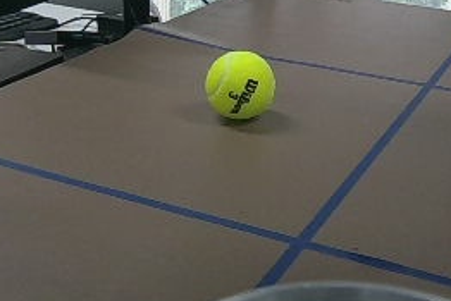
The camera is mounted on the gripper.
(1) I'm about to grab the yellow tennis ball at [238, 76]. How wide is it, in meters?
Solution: 0.067 m
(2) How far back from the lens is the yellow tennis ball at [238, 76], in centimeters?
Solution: 76.3 cm
